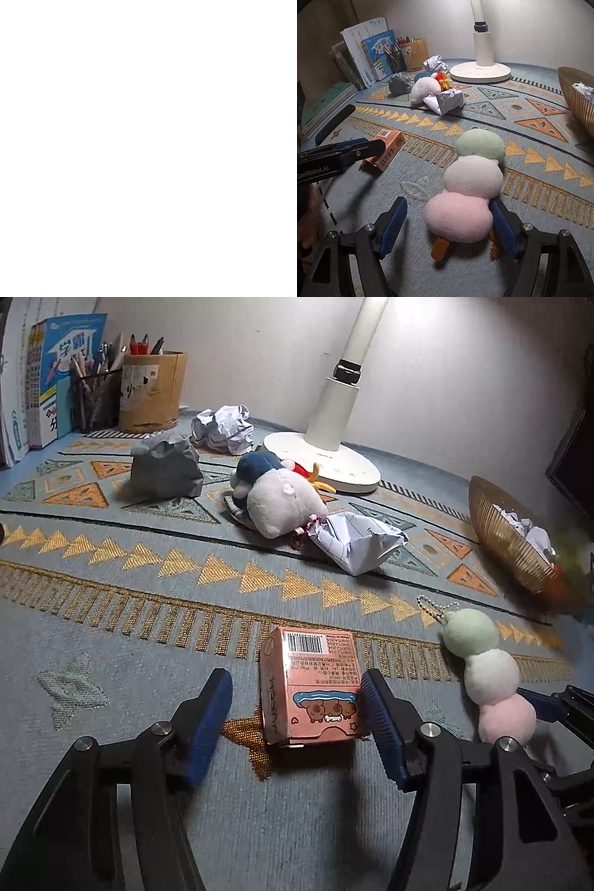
The nearer to the camera, of the point at (464,282) and the point at (367,105), is the point at (464,282).
The distance of the point at (368,135) from the point at (497,162) is about 8.8 in.
The range offset of the point at (368,135) beyond the point at (510,127) is 2.2 in.
Between the point at (497,162) and the point at (505,273), the greater distance from the camera belongs to the point at (497,162).
